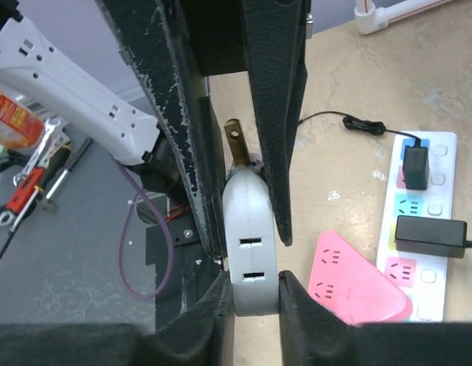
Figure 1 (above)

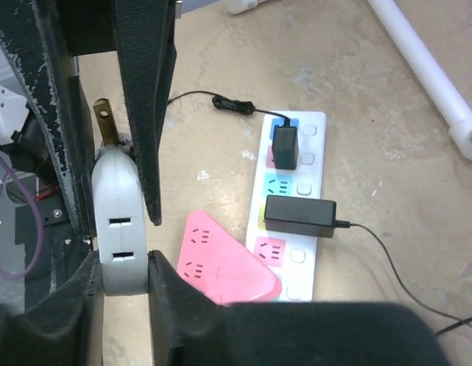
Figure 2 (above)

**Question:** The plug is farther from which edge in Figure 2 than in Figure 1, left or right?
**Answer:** right

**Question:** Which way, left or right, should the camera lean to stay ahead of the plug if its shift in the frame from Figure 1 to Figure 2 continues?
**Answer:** left

